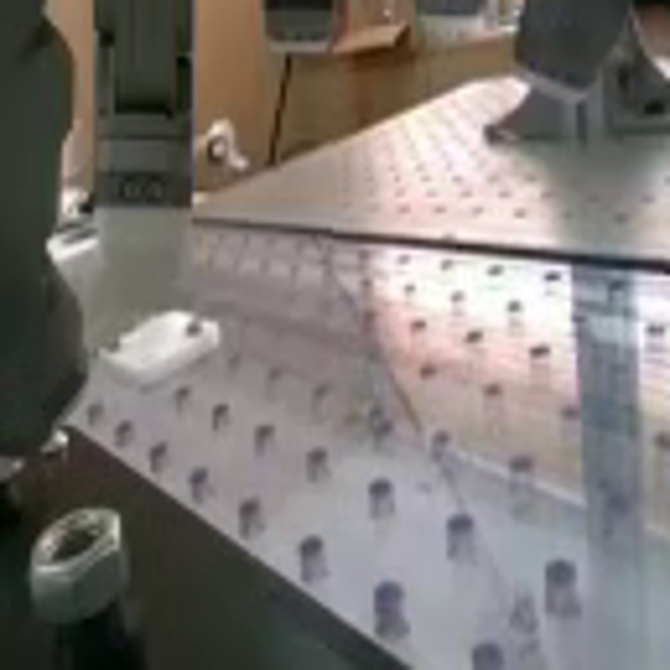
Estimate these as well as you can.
- viewer distance to the larger nut located at (80, 568) (centimeters): 13.8
- the surface at (636, 168) depth (from camera) (centimeters): 38.2
- the surface at (215, 64) distance from viewpoint (centimeters): 308.5
- distance from camera to the surface at (231, 537) (centimeters): 17.1
- depth reading for the surface at (246, 18) (centimeters): 319.4
- the surface at (412, 80) camera range (centimeters): 299.2
- the surface at (475, 257) or the surface at (615, 579) farther away: surface at (475, 257)
